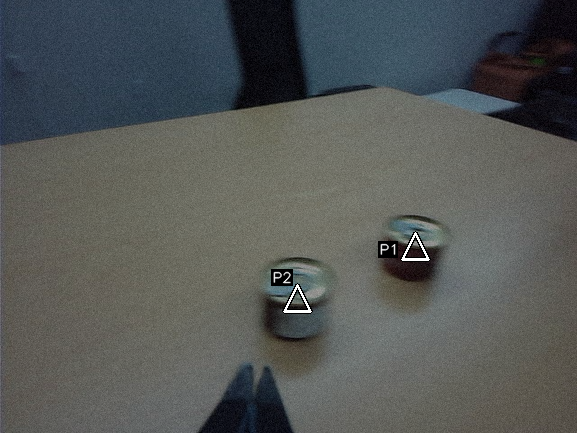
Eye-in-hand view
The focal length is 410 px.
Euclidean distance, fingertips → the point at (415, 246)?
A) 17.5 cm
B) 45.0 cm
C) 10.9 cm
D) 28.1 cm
D)
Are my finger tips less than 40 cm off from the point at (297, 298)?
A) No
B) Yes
B)
